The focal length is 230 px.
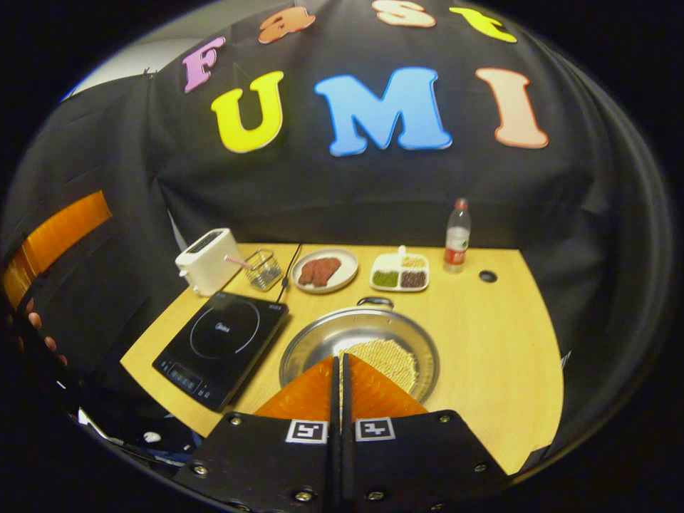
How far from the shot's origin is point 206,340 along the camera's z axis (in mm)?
431

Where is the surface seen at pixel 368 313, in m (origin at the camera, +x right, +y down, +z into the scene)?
(0.053, 0.127, 0.439)

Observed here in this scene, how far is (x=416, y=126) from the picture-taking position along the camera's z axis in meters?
0.487

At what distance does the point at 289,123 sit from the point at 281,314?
23.97 inches

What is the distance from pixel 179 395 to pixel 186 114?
3.293 ft

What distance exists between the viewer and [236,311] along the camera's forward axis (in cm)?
51.3

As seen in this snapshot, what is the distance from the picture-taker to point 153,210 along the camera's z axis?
73.3cm

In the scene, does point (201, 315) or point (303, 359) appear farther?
point (201, 315)

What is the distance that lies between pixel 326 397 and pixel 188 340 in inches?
20.69

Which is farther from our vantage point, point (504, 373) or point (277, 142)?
point (277, 142)

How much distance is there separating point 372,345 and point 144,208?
103.8 centimetres

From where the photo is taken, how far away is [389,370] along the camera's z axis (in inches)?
14.90

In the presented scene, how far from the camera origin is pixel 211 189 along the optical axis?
0.758 metres

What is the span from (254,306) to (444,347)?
0.452 meters

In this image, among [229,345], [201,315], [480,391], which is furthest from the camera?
[201,315]

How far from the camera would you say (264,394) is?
0.356 metres

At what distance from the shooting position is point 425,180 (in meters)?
0.582

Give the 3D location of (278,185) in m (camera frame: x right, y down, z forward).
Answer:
(-0.210, -0.271, 0.715)

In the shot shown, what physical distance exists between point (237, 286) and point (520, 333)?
2.730ft

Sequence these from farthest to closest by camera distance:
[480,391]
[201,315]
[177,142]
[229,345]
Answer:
[177,142] > [201,315] > [229,345] > [480,391]

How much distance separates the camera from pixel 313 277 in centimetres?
66.4

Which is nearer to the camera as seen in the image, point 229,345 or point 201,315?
point 229,345

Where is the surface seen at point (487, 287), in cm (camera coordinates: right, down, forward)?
(38.7, 9.0, 51.5)
